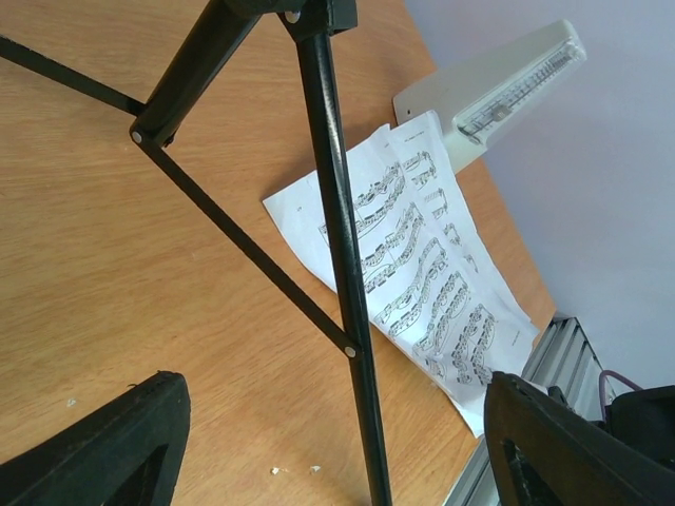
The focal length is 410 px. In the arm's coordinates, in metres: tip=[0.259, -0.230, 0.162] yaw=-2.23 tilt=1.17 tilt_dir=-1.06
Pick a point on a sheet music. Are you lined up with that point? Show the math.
Sheet music: pixel (441, 303)
Spot straight below the gripper: (116, 446)
Error right in the picture: about 0.276 m
Error up in the picture: about 0.158 m
Picture right, in the arm's axes = (cos(yaw), sin(yaw)) = (cos(-2.23), sin(-2.23)) = (-0.612, -0.790)
Picture up, in the arm's axes = (-sin(yaw), cos(yaw)) = (0.790, -0.612)
Move = error right * picture right + error up * picture up = 0.276 * (-0.612, -0.790) + 0.158 * (0.790, -0.612) = (-0.044, -0.315) m
Target = tip + move = (0.259, -0.230) + (-0.044, -0.315) = (0.215, -0.545) m
Length of the move = sqrt((-0.044)^2 + (-0.315)^2) = 0.318 m
Lined up (within 0.02 m)? 0.318 >= 0.02, so no
